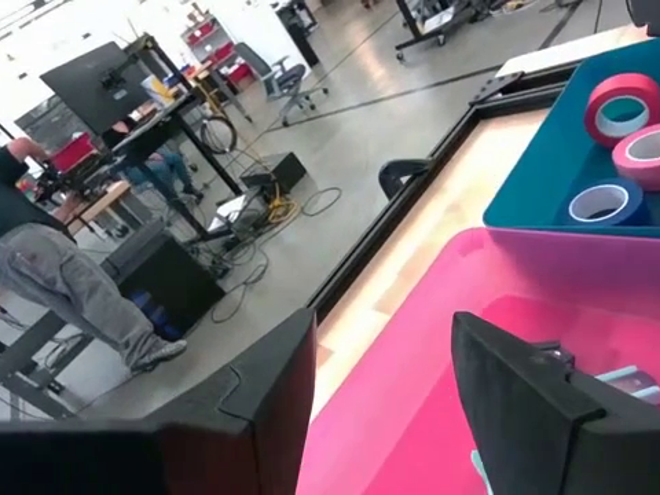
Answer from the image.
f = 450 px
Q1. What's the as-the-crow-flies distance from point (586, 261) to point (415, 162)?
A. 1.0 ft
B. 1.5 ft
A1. A.

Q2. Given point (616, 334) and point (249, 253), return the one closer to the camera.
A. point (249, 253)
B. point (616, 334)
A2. B.

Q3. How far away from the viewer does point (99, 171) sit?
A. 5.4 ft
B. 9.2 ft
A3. B.

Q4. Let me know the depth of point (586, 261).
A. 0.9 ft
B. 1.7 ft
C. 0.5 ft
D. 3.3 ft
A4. A.

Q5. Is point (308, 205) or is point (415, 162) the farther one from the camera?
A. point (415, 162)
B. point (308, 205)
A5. B.

